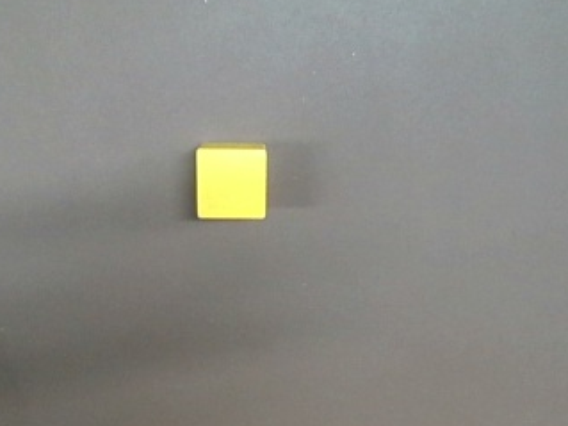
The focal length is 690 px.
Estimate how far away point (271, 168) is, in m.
0.529
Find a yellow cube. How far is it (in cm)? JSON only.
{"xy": [232, 170], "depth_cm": 48.5}
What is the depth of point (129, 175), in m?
0.529
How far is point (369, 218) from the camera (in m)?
0.543
